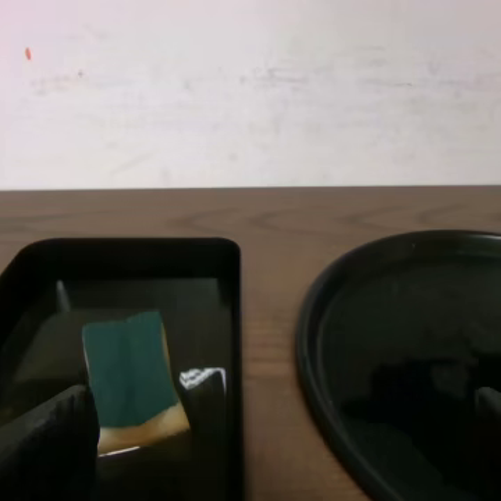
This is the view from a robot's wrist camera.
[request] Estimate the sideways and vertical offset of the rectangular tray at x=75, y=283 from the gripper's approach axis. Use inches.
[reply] 7.4 inches left, 5.3 inches down
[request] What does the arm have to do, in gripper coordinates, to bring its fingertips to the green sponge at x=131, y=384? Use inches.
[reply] 3.8 inches left, 5.2 inches down, 5.9 inches forward
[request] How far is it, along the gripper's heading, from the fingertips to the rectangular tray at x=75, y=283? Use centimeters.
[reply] about 28.5 centimeters
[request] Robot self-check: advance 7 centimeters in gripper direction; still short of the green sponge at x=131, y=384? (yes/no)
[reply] yes
